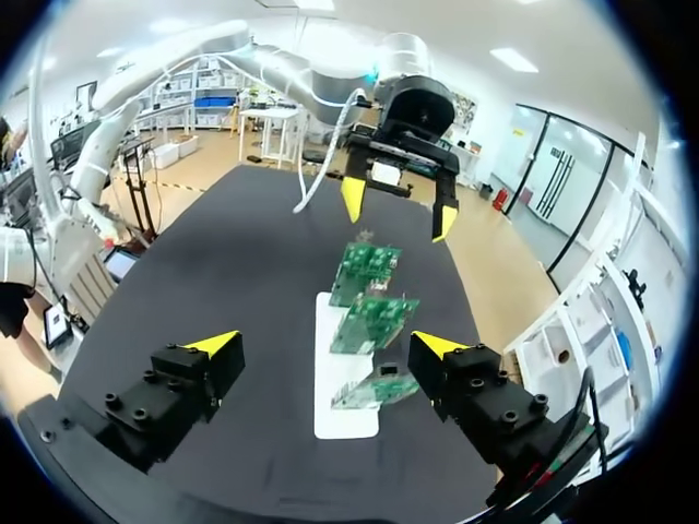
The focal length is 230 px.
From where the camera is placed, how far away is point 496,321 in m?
1.450

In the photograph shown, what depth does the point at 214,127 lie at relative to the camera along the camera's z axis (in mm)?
3738

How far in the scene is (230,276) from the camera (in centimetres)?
36.4

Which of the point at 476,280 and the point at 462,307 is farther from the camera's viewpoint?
the point at 476,280

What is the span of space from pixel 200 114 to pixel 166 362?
534.6 cm

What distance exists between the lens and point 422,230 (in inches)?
24.30

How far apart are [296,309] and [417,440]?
269 mm

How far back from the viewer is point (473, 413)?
46 millimetres

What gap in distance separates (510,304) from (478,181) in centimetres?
360.7

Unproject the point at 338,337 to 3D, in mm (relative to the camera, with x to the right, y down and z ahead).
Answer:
(4, 95, 249)

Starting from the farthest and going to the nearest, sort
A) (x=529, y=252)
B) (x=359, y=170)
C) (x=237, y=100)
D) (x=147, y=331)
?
(x=237, y=100), (x=529, y=252), (x=147, y=331), (x=359, y=170)

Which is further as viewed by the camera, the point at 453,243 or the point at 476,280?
the point at 453,243

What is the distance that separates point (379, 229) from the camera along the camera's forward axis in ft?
1.876

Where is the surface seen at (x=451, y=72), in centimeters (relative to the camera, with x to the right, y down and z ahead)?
(222.7, -344.9, 292.2)

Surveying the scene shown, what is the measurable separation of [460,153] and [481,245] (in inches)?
107.45

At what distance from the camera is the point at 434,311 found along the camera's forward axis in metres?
0.402

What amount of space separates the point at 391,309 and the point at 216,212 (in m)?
0.456

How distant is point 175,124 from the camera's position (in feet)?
11.737

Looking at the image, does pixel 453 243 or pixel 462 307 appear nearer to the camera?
pixel 462 307

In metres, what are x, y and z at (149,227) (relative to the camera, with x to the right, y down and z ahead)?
(-1.337, -0.191, 1.266)

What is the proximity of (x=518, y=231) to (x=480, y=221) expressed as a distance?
1.105 metres

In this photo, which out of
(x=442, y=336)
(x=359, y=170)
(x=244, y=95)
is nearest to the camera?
(x=359, y=170)

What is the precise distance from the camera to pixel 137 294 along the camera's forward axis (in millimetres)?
278
